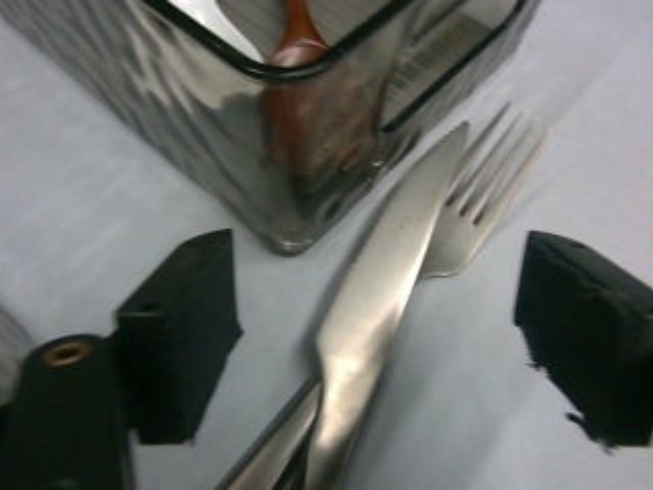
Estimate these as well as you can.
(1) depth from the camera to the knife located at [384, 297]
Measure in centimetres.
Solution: 13.2 cm
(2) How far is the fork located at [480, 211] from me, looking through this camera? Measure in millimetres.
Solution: 156 mm
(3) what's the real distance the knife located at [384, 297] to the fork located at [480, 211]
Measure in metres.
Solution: 0.052 m
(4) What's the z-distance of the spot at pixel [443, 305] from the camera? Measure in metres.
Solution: 0.140 m
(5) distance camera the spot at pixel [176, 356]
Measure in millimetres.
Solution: 71 mm
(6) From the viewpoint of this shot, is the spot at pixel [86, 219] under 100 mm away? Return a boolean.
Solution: false
